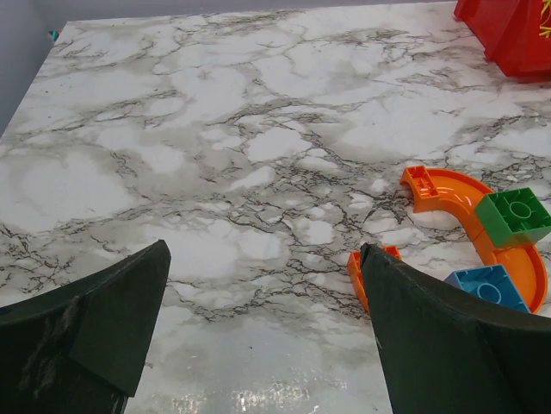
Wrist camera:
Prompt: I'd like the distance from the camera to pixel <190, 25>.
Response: 17.0 inches

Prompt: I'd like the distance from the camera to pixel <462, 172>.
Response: 11.2 inches

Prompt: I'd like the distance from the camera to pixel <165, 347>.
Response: 8.4 inches

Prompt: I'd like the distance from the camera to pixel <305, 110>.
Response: 13.1 inches

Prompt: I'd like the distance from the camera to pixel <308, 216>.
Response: 10.4 inches

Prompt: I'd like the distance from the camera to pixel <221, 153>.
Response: 11.9 inches

